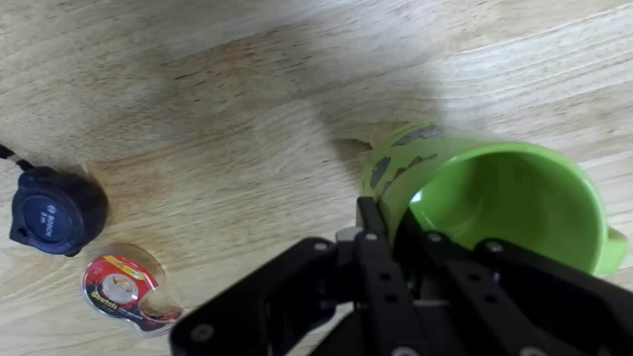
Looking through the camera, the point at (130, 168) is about 29 centimetres away.
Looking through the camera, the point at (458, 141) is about 16 centimetres away.
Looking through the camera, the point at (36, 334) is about 34 centimetres away.
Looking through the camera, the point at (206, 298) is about 32 centimetres away.
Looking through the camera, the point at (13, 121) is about 28 centimetres away.
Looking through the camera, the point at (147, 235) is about 31 centimetres away.
